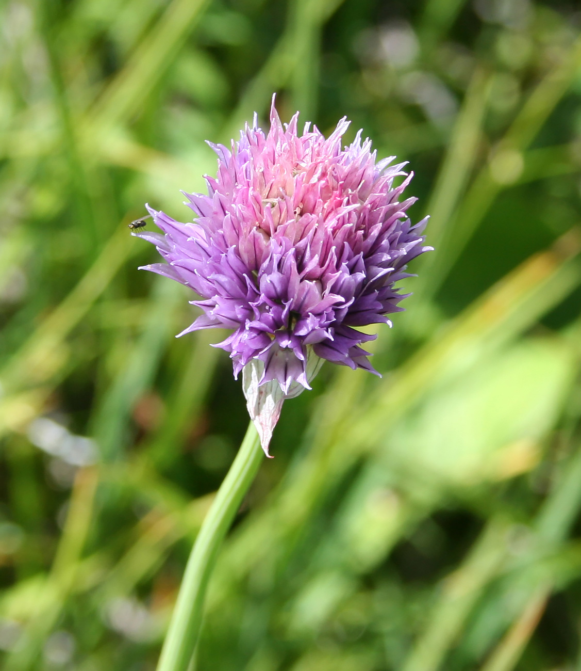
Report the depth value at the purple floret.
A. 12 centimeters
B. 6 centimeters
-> A. 12 centimeters
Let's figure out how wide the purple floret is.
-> 3 centimeters.
